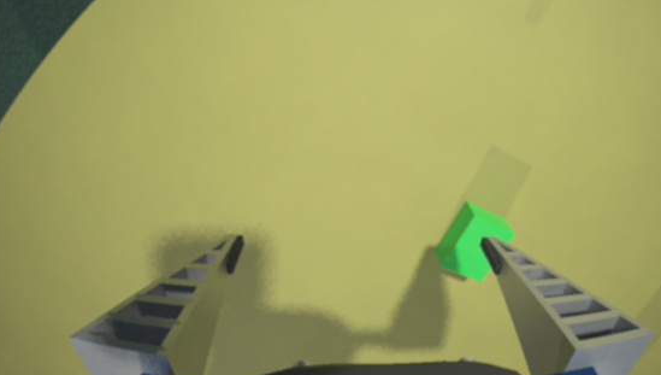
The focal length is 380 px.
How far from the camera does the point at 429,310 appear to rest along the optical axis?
23.0cm

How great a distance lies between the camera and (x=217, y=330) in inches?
9.74

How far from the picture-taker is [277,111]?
0.610 ft

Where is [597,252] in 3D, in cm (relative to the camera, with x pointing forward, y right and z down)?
(20.8, 17.7, 4.3)

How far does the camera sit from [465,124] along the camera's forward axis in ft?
0.60

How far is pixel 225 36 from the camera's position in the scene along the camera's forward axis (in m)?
0.17

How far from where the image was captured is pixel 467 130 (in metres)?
0.18

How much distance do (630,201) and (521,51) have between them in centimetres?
12.7

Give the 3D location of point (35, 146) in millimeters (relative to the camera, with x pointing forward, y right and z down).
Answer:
(200, -195, -27)

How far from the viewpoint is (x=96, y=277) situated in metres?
0.24

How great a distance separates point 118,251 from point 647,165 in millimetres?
348

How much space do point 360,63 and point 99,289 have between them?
0.786ft

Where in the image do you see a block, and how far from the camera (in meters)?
(466,241), 0.188 meters

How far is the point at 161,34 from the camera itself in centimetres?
17.2

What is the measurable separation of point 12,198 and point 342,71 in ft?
0.84
